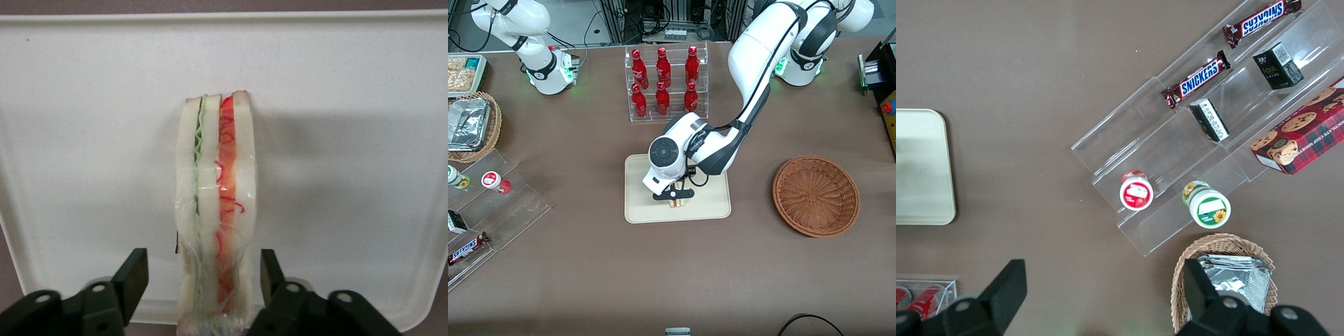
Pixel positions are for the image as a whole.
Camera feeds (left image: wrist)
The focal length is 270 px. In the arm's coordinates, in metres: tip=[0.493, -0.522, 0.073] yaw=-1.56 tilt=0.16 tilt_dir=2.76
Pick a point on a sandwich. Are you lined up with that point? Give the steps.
Sandwich: at (215, 209)
Spot straight below the gripper: (205, 258)
Offset right in the picture ≈ 0.006 m
Offset up in the picture ≈ 0.033 m
Picture right, in the arm's axes = (cos(yaw), sin(yaw)) = (cos(-1.56), sin(-1.56)) = (0.011, -1.000)
Picture up, in the arm's axes = (-sin(yaw), cos(yaw)) = (1.000, 0.011)
Move = offset right × picture right + offset up × picture up = 0.006 × (0.011, -1.000) + 0.033 × (1.000, 0.011) = (0.033, -0.006) m
New position = tip + move = (0.493, -0.522) + (0.033, -0.006) = (0.526, -0.528) m
Length of the move = √(0.033² + (-0.006)²) = 0.034 m
Lined up (within 0.02 m)? 0.034 ≥ 0.02, so no
